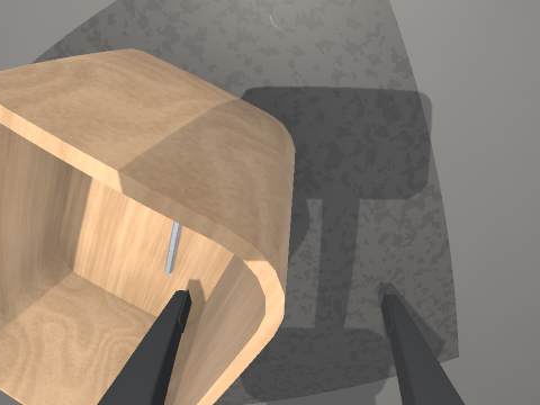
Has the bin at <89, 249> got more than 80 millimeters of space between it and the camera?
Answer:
Yes.
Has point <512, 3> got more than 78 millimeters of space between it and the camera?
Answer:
Yes.
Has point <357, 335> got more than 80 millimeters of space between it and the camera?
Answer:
Yes.
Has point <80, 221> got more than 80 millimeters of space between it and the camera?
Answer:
Yes.
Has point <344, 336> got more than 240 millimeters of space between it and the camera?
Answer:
No.
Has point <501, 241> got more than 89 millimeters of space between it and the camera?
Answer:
Yes.
